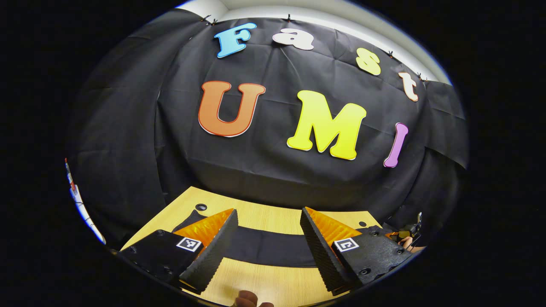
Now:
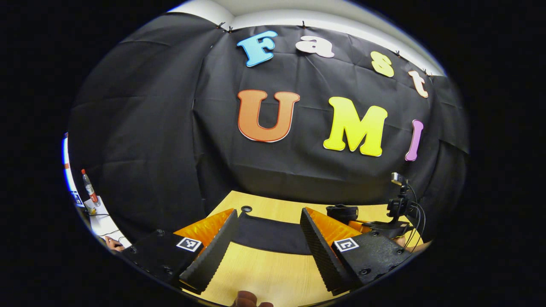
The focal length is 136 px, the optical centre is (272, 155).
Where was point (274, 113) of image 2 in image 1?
[236, 106]
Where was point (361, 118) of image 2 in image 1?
[333, 116]
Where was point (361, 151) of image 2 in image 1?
[331, 153]
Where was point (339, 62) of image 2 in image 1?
[317, 55]
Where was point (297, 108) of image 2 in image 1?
[261, 102]
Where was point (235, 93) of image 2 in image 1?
[200, 84]
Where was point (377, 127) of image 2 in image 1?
[352, 127]
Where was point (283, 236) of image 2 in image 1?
[233, 241]
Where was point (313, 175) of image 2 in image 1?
[273, 175]
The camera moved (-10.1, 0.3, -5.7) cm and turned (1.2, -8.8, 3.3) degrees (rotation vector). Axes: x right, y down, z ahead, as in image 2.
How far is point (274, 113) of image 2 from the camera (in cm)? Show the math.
In image 1: (236, 106)
Lens distortion: too large to triangulate
Depth ≈ 64.4 cm
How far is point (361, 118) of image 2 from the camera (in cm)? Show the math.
In image 1: (333, 116)
Lens distortion: too large to triangulate
Depth ≈ 57.1 cm
